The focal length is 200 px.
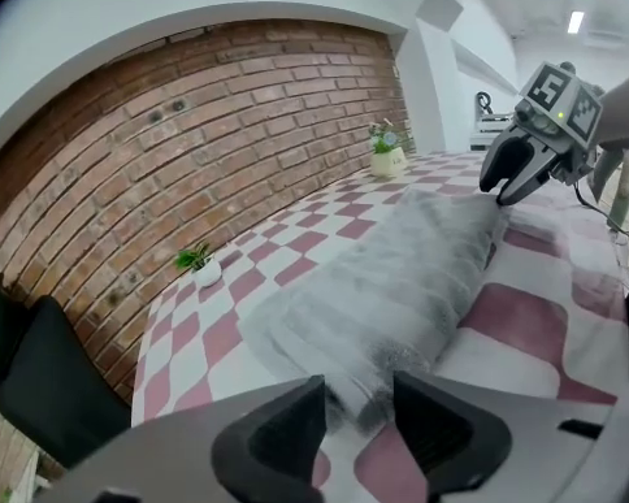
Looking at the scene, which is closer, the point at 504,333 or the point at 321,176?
the point at 504,333

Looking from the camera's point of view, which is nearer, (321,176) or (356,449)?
(356,449)

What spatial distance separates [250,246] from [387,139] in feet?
1.549

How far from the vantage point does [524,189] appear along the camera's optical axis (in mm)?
157

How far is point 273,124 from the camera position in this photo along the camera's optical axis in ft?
2.094

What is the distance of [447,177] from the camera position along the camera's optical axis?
42.4 centimetres

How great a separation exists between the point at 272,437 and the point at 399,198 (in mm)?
449

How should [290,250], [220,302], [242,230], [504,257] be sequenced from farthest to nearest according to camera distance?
[242,230] > [290,250] > [220,302] > [504,257]

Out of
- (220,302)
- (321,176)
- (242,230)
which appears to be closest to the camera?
(220,302)

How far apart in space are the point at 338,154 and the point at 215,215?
0.533m

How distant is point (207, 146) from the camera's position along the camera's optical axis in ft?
1.821

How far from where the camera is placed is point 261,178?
26.20 inches

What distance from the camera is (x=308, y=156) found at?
0.732m

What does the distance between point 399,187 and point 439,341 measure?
1.445ft

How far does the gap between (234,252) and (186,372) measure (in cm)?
34.7

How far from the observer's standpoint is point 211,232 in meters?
0.614

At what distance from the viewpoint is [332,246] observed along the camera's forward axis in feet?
1.091

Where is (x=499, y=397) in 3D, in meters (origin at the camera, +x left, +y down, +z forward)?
(-0.070, 0.057, 0.042)

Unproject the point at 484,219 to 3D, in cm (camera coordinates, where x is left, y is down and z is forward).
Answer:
(-21.3, -4.9, 19.4)

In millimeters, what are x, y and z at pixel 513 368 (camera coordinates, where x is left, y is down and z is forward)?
(-136, 80, 77)

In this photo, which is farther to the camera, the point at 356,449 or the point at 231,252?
the point at 231,252

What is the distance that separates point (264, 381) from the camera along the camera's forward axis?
0.548 feet

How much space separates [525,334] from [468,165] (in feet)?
1.891
